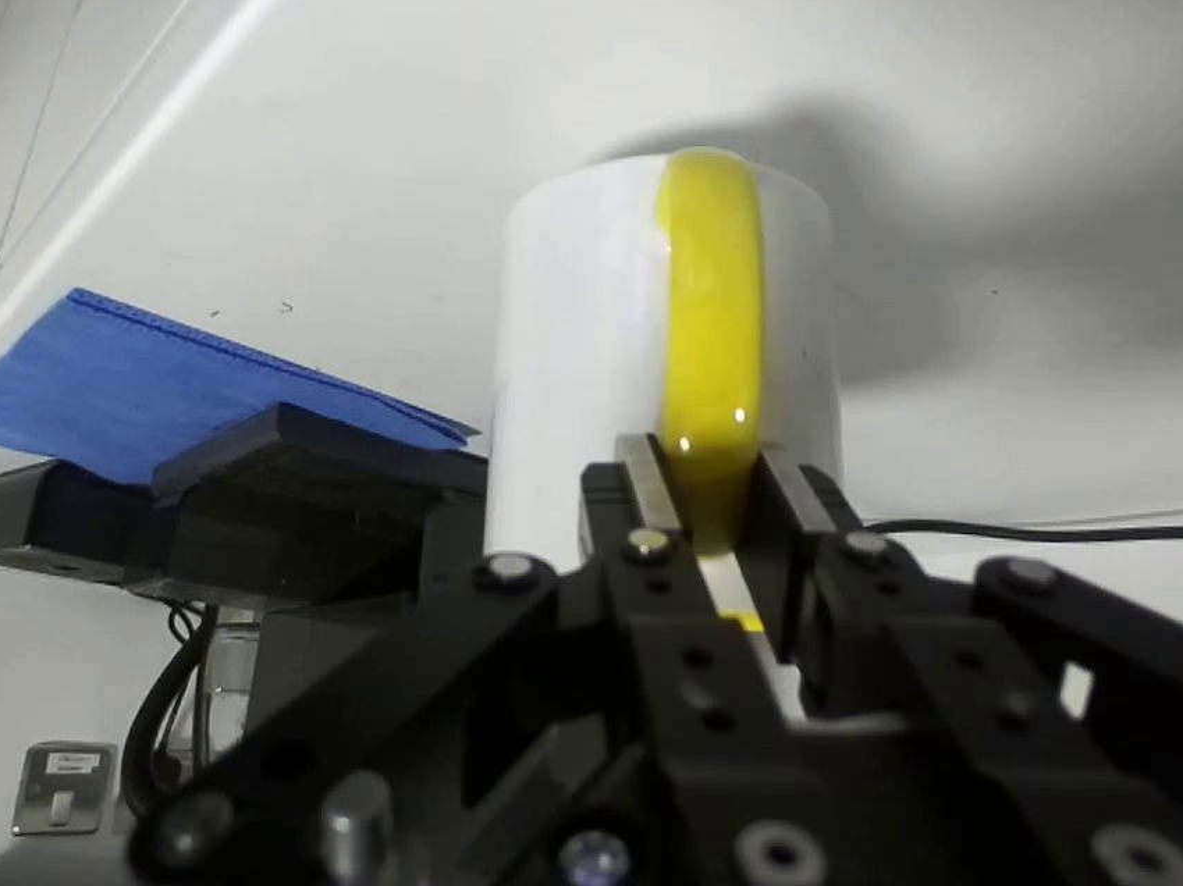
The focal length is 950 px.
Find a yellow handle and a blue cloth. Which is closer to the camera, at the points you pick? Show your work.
Yellow handle: pixel (710, 209), depth ≈ 16.7 cm
Blue cloth: pixel (116, 387), depth ≈ 45.3 cm
Depths: 16.7 < 45.3
Closer: yellow handle
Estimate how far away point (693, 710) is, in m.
0.087
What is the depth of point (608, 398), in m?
0.180
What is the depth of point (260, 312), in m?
0.367
